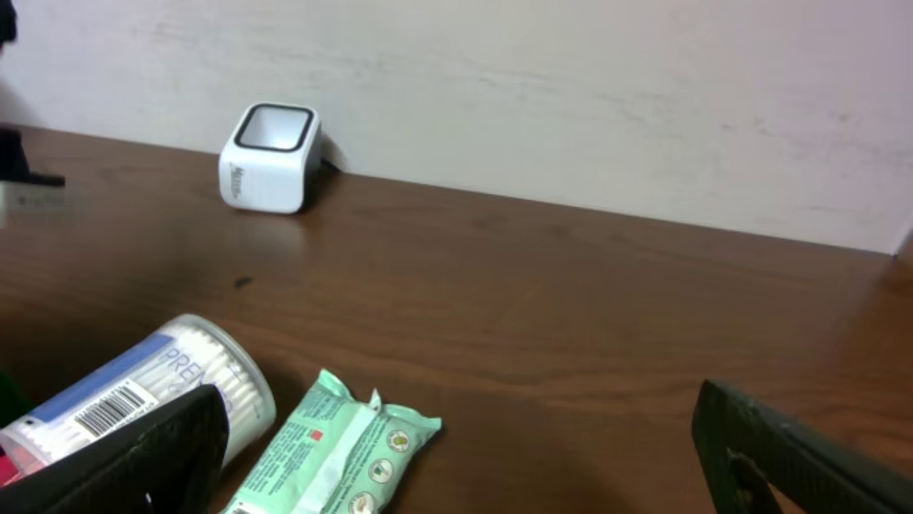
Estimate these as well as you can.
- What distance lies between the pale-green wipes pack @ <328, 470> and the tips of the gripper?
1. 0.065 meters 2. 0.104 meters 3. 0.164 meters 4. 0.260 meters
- 3
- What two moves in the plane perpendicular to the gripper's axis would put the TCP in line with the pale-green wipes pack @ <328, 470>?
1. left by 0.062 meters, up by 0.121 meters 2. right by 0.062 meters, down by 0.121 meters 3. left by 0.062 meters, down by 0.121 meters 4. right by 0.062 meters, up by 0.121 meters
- 3
